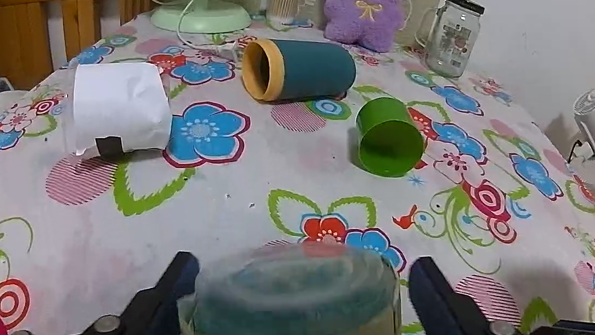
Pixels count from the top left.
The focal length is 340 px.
<question>Suppose someone pokes the paper-wrapped cup located at (118, 109) so it slides right in the picture; does it go toward the centre or away from the centre of the frame?
A) away from the centre
B) toward the centre</question>
<answer>B</answer>
<question>In a Ken Burns effect going from the teal tumbler to the paper-wrapped cup located at (118, 109), does the view drift right or left?
A) right
B) left</question>
<answer>B</answer>
<question>If something is placed just right of the teal tumbler in the picture, is it on the side of the teal tumbler that faces the green cup located at (389, 136)?
A) yes
B) no</question>
<answer>A</answer>
<question>If both were the same real size, which would look bigger in the photo: the paper-wrapped cup located at (118, 109) or the teal tumbler?
A) the teal tumbler
B) the paper-wrapped cup</question>
<answer>B</answer>
